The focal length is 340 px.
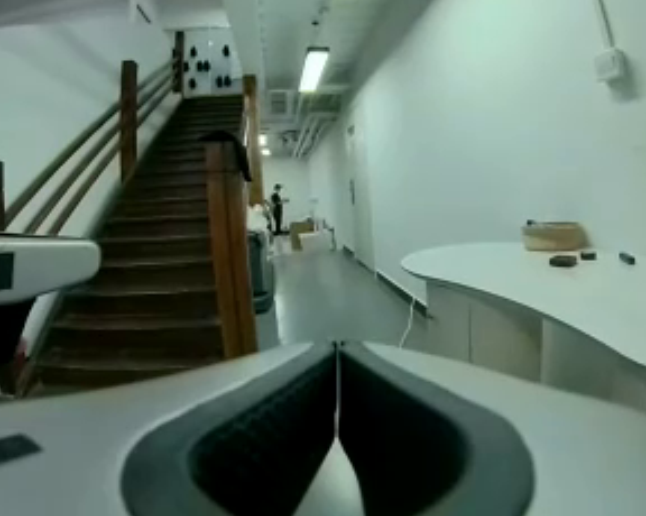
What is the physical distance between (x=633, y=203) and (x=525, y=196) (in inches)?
21.01

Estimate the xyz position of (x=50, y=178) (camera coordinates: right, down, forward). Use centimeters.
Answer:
(-210.1, -50.3, 216.6)

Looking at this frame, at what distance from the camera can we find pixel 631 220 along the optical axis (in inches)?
32.48

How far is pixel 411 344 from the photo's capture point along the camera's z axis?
2266 millimetres

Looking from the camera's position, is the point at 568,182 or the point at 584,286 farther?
the point at 568,182

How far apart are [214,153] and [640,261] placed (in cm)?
167.3

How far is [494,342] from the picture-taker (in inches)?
39.83

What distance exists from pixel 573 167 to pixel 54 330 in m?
2.94

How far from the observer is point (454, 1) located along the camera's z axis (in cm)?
147.2

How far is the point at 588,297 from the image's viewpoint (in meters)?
0.64

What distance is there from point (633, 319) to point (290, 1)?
3.04 m

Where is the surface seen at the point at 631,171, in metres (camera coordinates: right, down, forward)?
(0.935, -0.209, 0.784)

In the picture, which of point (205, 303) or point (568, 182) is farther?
point (205, 303)

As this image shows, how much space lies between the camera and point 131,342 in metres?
2.00

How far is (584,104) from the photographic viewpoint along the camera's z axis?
2.929 feet

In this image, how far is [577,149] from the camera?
0.98 m

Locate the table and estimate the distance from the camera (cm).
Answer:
(626, 312), 52.7 cm

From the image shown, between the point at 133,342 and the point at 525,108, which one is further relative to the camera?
the point at 133,342
